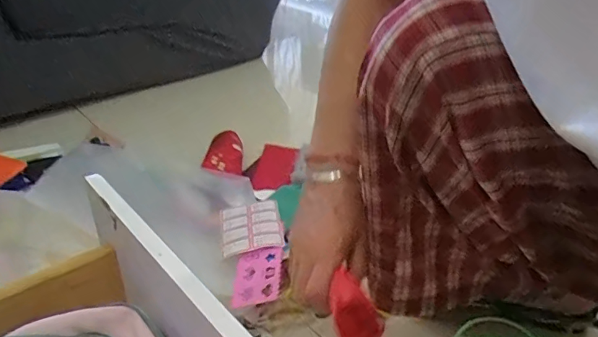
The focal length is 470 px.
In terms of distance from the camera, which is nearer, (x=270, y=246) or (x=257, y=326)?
(x=257, y=326)

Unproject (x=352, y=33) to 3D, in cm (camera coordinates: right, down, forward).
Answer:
(5.3, -13.4, 47.1)

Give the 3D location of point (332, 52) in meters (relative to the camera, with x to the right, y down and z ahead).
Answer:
(0.034, -0.118, 0.481)

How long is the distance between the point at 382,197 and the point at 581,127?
0.238 metres

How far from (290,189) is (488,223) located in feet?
1.464

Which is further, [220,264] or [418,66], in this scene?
[220,264]

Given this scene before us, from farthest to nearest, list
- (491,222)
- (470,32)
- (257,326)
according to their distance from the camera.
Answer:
(257,326) → (491,222) → (470,32)

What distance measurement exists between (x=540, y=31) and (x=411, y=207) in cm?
24.0

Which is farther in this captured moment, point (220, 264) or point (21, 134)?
point (21, 134)

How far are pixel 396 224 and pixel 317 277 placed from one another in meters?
0.095

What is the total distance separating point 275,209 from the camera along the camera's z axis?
0.712m

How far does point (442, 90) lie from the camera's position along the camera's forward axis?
30.4 centimetres

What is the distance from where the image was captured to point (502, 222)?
327 millimetres

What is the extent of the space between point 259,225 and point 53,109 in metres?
0.606

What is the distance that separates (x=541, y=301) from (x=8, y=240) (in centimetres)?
63.4

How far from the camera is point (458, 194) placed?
1.215 feet

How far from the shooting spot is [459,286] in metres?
0.522

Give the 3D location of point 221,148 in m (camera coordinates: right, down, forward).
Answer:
(-0.140, -0.035, 0.858)

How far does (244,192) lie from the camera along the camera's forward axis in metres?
0.772

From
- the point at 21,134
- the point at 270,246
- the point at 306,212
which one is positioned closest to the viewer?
the point at 306,212

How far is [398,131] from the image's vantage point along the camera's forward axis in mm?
348

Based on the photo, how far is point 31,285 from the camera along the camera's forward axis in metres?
0.322

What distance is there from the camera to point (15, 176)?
722mm
